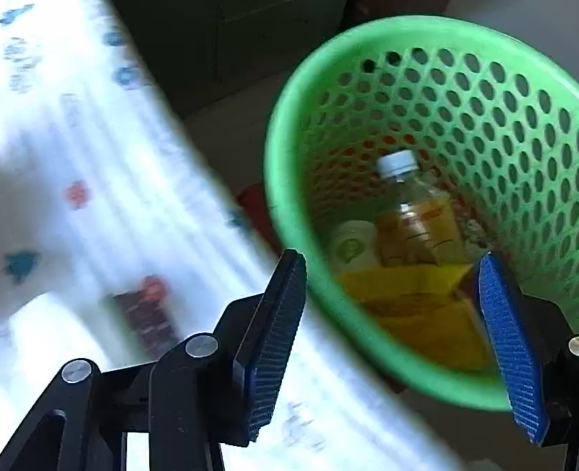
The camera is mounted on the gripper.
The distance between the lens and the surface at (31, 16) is 22.3 cm.
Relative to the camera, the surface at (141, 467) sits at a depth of 14.8 cm.
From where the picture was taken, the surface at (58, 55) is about 21.4 cm away.
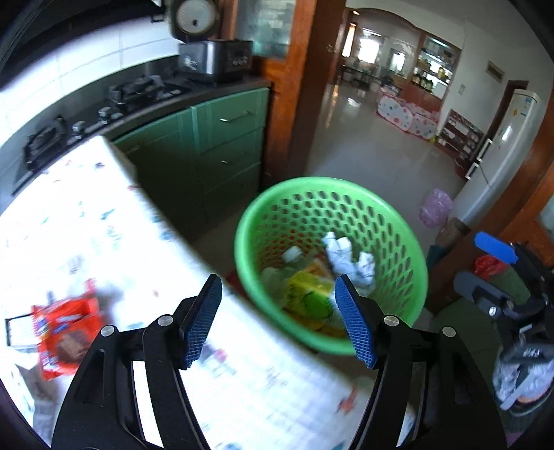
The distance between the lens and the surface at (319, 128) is 223.1 cm.
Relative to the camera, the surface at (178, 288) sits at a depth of 18.4 cm.
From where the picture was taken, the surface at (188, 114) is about 61.5 cm away.
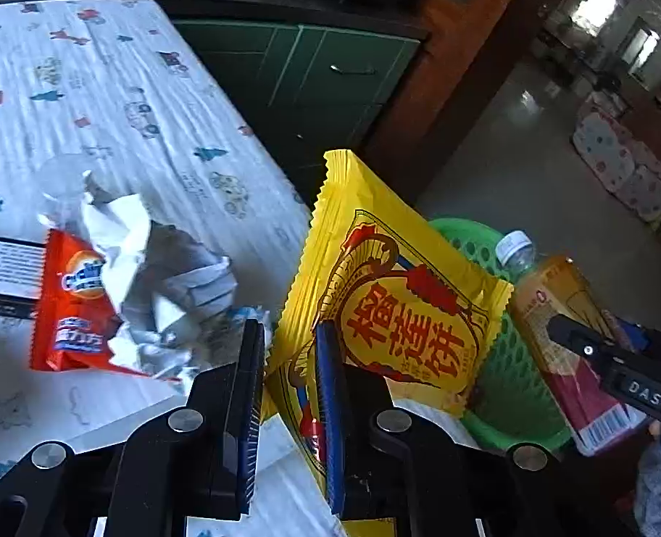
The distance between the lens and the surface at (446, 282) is 15.9 cm.
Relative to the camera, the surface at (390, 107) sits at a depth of 119.7 cm.
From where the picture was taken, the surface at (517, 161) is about 265.2 cm away.
